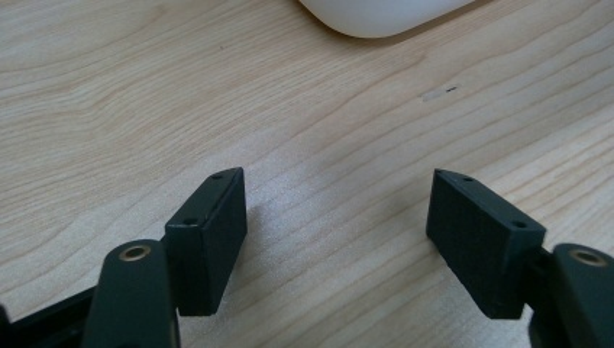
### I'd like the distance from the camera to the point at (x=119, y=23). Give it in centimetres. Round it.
Approx. 15 centimetres.

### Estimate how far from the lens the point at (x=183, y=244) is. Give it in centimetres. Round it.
Approx. 6 centimetres.

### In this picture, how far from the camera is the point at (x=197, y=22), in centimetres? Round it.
Approx. 15 centimetres.

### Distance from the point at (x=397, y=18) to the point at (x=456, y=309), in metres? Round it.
Approx. 0.11 metres.

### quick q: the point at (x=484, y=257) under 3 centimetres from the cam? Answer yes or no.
No.

